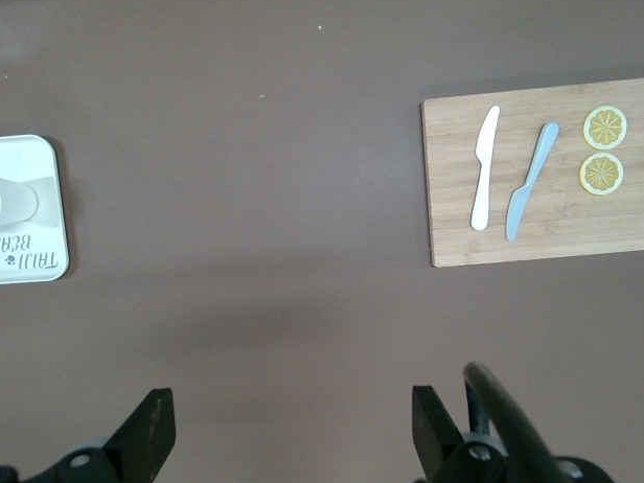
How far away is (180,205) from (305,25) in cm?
31.8

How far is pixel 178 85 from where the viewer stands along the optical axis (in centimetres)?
59.0

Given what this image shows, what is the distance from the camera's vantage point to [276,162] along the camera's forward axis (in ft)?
1.949

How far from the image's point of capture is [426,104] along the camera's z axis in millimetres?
566

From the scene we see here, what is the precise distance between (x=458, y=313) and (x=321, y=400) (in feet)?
0.813

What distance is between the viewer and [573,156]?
0.568 meters

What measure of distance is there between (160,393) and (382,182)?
19.35 inches

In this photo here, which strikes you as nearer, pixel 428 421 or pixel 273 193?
pixel 428 421

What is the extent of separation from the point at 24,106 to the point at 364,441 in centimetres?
72.7

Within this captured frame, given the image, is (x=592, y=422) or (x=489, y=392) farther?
(x=592, y=422)

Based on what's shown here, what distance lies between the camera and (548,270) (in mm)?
592

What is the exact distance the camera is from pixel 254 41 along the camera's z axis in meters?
0.581

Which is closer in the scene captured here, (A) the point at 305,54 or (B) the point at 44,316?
(A) the point at 305,54

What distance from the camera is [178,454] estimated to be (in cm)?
63.7

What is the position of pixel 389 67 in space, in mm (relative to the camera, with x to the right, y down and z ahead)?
(96, -248, 577)

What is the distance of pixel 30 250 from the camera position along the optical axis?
0.614m

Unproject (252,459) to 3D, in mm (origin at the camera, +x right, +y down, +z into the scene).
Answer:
(-110, 345, 633)

